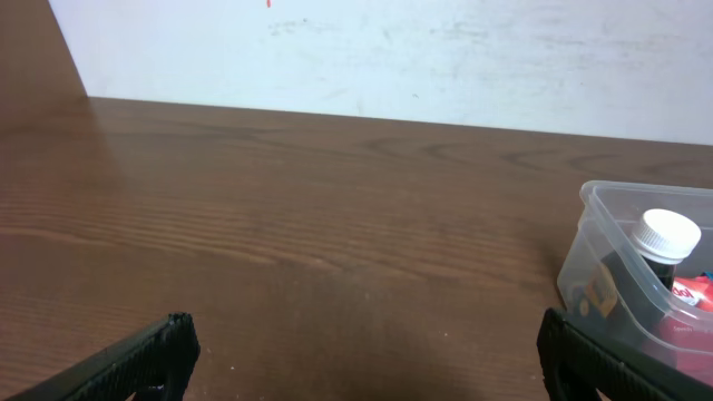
From the tips of the fingers, how far is it to the white cap @ 664,233? Roughly is fine. Spell it out.
twenty centimetres
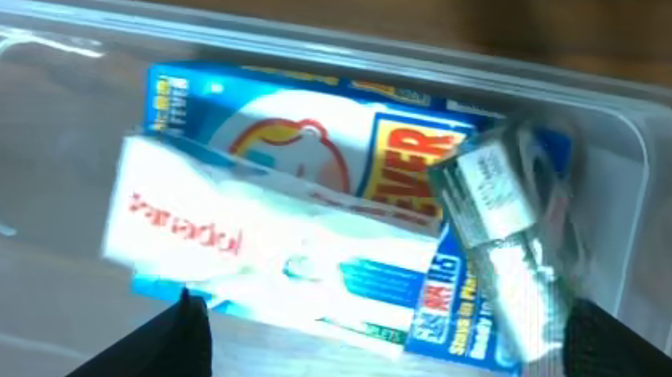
From the tips of the fingers, how far is it to the container @ 15,61? Roughly is fine. Spell it out.
twenty-six centimetres
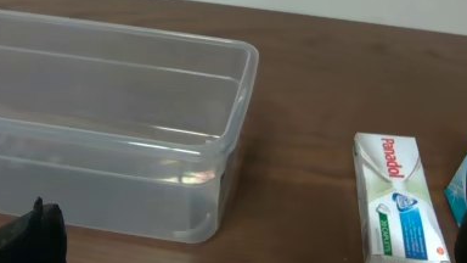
From the tips of the fingers, how far is it to the white box @ 405,250? Roughly is fine. Spell it out.
twenty centimetres
